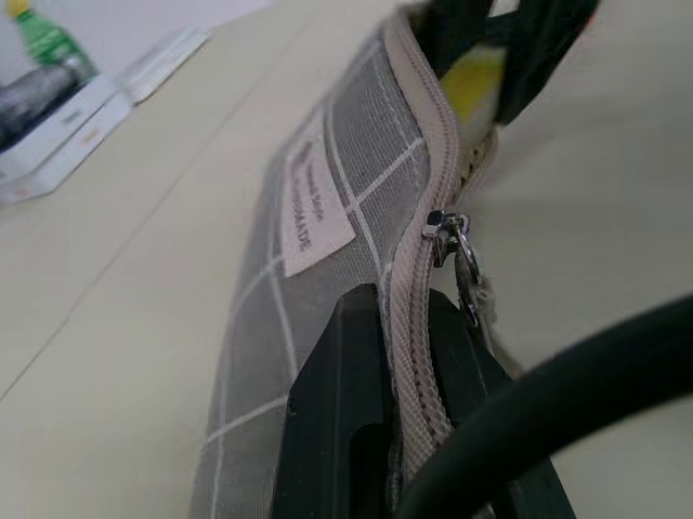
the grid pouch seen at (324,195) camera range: 5.6 in.
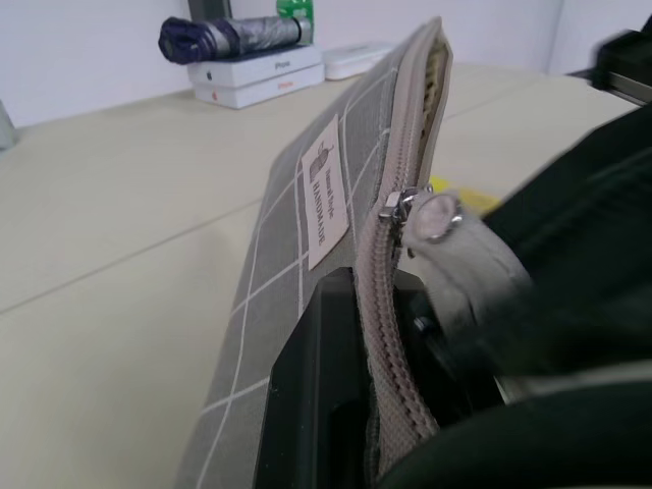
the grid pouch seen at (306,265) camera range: 5.3 in.
